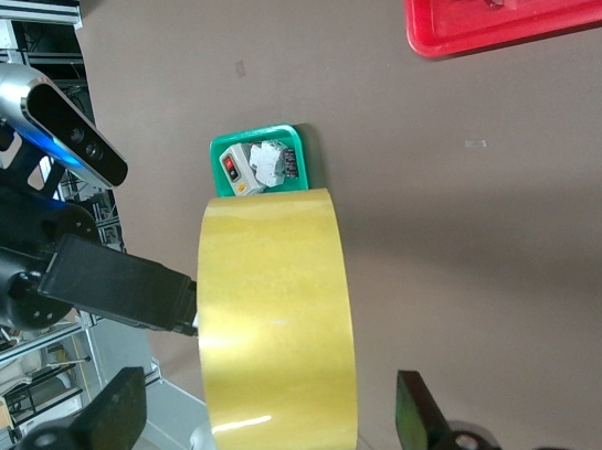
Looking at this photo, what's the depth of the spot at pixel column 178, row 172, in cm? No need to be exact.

108

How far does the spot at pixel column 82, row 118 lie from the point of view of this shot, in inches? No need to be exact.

10

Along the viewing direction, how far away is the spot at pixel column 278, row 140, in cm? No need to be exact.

78

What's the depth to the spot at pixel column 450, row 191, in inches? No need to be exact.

24

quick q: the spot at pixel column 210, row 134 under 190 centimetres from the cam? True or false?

True

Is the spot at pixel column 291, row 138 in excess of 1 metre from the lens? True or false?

False

